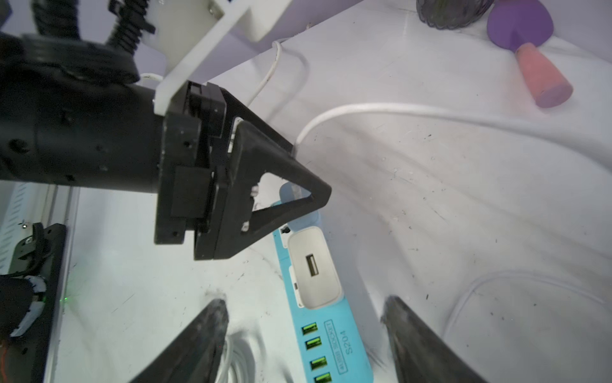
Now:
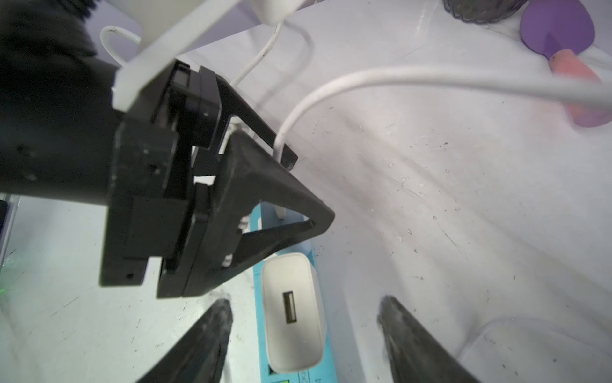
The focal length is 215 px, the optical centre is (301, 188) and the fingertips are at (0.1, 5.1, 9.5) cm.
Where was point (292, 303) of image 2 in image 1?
[313, 263]
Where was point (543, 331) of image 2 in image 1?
[523, 281]
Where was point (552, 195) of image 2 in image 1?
[524, 169]
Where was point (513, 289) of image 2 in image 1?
[496, 250]
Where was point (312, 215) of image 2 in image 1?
[311, 189]
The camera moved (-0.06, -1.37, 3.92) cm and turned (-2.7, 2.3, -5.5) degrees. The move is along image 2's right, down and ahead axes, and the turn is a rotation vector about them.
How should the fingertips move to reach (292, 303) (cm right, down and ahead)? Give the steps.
In image 1: (313, 263)
Lens distortion: small
Corrected for the turn = (313, 263) rotated by (2.7, -2.3, 5.5) degrees = (298, 252)
Parallax in y = 252 - 303 = -51 px
Pixels from centre = 252 - 188 = 64 px
Depth = (focal length · move down - pixels from centre · move ahead) / parallax = (215 · (-1.37) - 64 · 3.92) / (-51) = (-294.55 - 250.88) / (-51) = -545.43 / (-51) = 10.7 cm
Right of the camera ≈ -0.5 cm
Down from the camera ≈ 5.4 cm
Offset = (right, down, depth) - fingertips = (-0.5, 5.4, 10.7) - (0.1, 5.1, 9.5) = (-0.6, 0.3, 1.2) cm
Between the fingers? maybe
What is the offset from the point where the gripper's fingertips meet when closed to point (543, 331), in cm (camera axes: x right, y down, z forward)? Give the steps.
In image 1: (523, 281)
Lens distortion: small
Corrected for the turn = (523, 281) rotated by (2.7, -2.3, 5.5) degrees = (493, 285)
Parallax in x = 493 - 543 = -50 px
Pixels from centre = 493 - 301 = 192 px
Depth = (focal length · move right - pixels from centre · move ahead) / parallax = (215 · (-0.06) - 192 · 3.92) / (-50) = (-12.9 - 752.64) / (-50) = -765.54 / (-50) = 15.3 cm
Right of the camera ≈ 17.3 cm
Down from the camera ≈ 9.5 cm
Offset = (right, down, depth) - fingertips = (17.3, 9.5, 15.3) - (0.1, 5.1, 9.5) = (17.2, 4.4, 5.8) cm
Between the fingers? no
